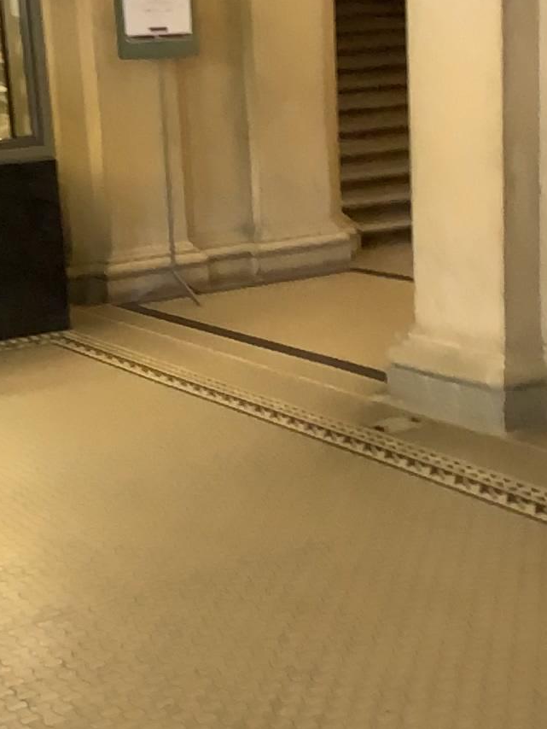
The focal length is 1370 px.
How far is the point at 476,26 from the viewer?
16.1 ft

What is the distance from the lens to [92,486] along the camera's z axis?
4.61 metres

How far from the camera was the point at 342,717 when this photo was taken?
117 inches

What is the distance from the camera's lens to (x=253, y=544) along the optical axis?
4.02 metres

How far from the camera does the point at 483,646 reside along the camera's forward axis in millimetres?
3263
